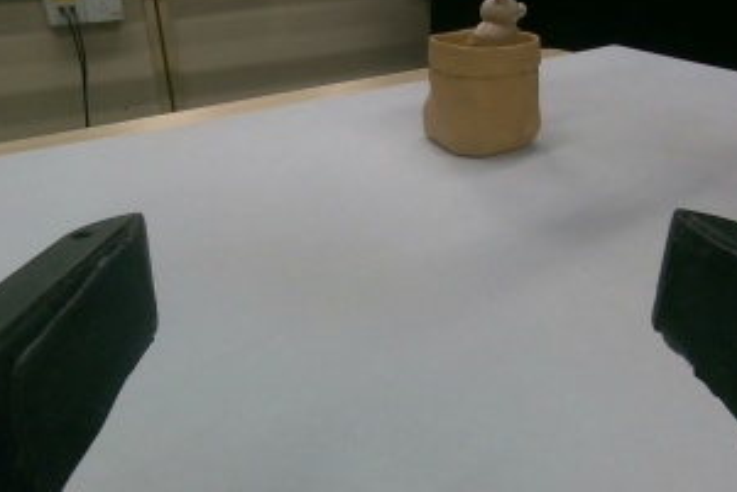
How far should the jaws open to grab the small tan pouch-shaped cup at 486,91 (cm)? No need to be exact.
7 cm wide.

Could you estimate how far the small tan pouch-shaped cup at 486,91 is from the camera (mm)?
It's 356 mm away.

